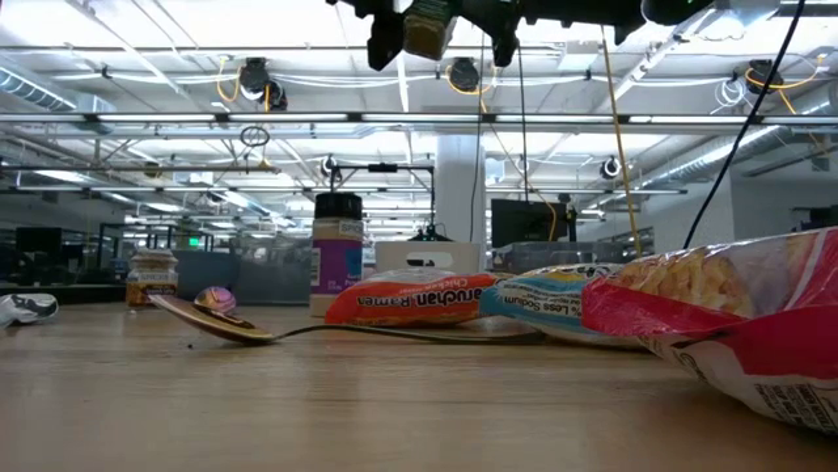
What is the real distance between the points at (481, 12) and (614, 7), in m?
0.143
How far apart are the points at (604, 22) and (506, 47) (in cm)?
11.1
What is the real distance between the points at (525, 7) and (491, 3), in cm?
3.9
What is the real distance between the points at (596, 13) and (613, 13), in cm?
1.9
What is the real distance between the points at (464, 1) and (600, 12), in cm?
15.0
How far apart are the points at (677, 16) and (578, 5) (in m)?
0.111
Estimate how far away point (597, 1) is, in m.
0.459
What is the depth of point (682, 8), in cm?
45.4
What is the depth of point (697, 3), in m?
0.457
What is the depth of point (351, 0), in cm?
46.0
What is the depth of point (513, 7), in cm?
49.1
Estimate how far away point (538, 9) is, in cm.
46.6
